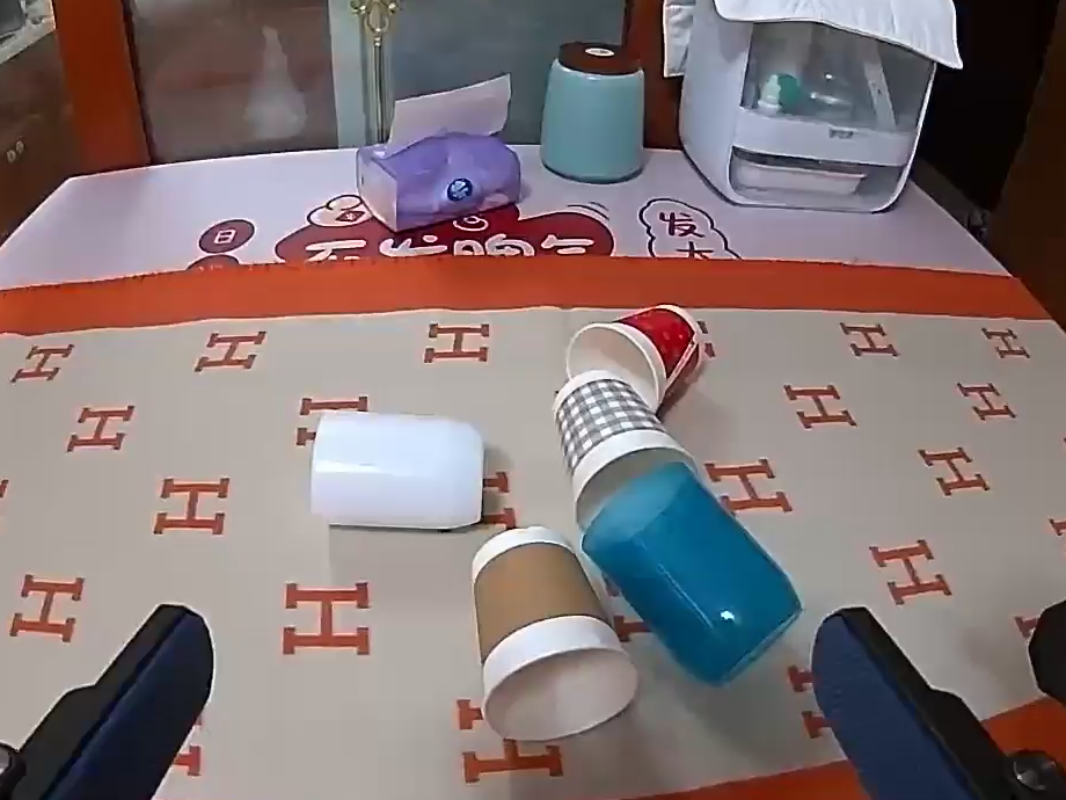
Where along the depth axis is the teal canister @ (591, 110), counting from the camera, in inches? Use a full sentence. In this image, the depth of the teal canister @ (591, 110) is roughly 26.9 in.
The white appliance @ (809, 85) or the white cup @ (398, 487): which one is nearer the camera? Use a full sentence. Looking at the white appliance @ (809, 85) and the white cup @ (398, 487), the camera sits closer to the white cup.
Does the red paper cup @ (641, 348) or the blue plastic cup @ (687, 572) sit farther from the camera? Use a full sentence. Between the red paper cup @ (641, 348) and the blue plastic cup @ (687, 572), the object deeper in the scene is the red paper cup.
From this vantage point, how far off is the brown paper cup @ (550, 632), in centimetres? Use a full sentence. Measured from the camera, the brown paper cup @ (550, 632) is 28.5 cm away.
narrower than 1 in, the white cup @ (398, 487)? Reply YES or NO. NO
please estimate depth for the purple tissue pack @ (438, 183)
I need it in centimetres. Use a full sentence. In camera coordinates, the purple tissue pack @ (438, 183) has a depth of 63.7 cm.
